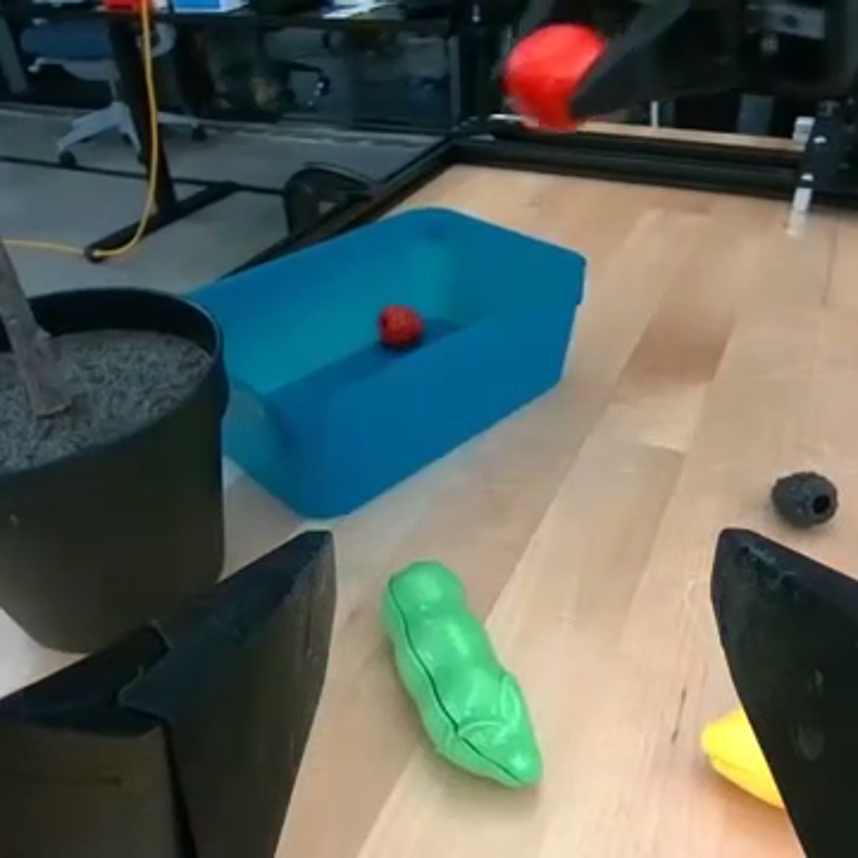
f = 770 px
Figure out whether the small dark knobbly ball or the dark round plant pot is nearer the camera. dark round plant pot
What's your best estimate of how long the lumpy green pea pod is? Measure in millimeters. 78
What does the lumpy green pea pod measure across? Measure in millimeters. 28
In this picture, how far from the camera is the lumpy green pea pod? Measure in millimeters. 232
